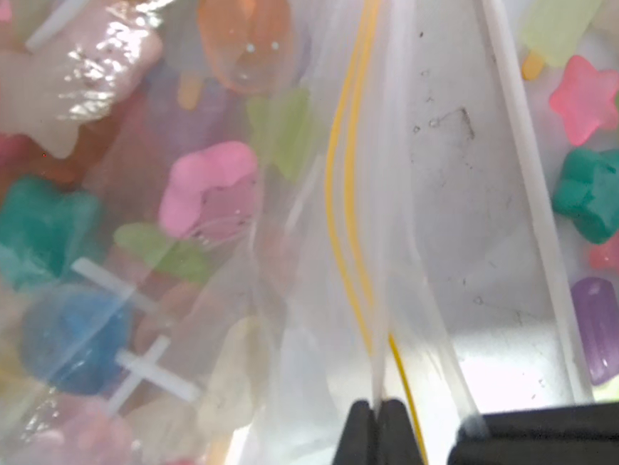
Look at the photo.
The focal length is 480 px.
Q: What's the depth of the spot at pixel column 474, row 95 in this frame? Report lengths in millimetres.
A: 123 mm
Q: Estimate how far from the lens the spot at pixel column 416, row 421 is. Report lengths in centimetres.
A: 13.8 cm
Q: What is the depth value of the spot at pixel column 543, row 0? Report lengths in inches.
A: 4.5 in
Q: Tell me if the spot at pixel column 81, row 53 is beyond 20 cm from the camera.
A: no
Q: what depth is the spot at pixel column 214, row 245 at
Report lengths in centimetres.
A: 11.7 cm
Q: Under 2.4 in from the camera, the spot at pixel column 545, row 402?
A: no
